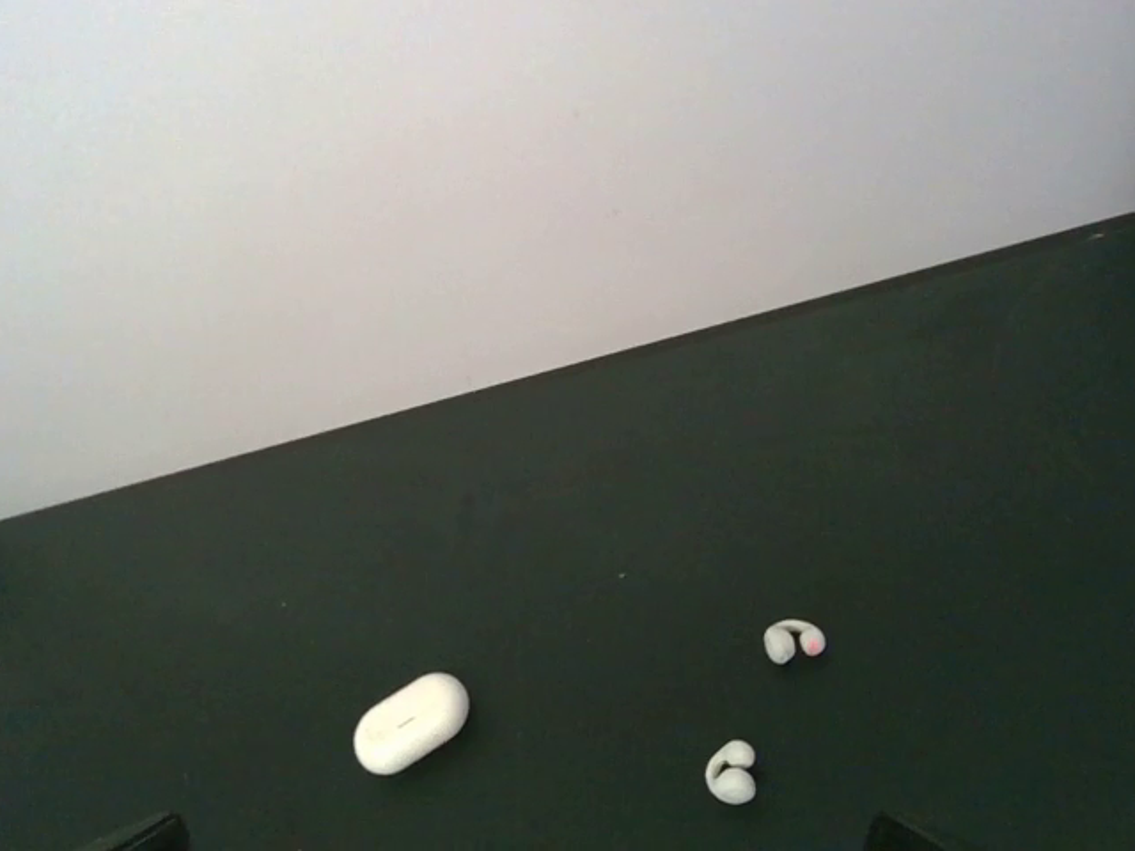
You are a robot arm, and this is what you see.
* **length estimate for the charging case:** 68 millimetres
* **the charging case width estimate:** 36 millimetres
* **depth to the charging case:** 411 millimetres
